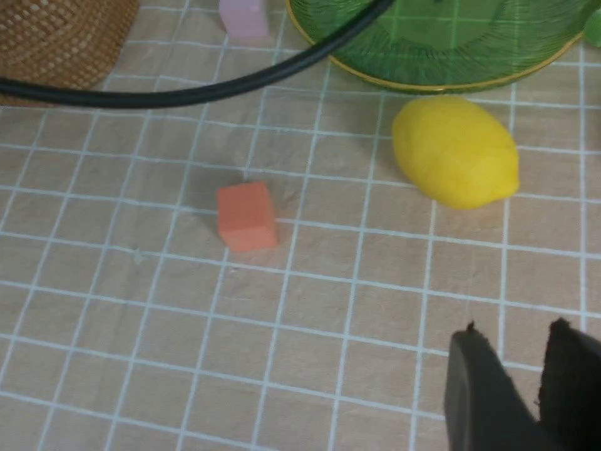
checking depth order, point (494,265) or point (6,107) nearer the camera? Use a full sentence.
Between point (494,265) and point (6,107), the one that comes first in depth is point (494,265).
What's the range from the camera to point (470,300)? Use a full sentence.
In this image, the depth of point (470,300) is roughly 37.7 centimeters.
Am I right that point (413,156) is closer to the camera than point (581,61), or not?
Yes.
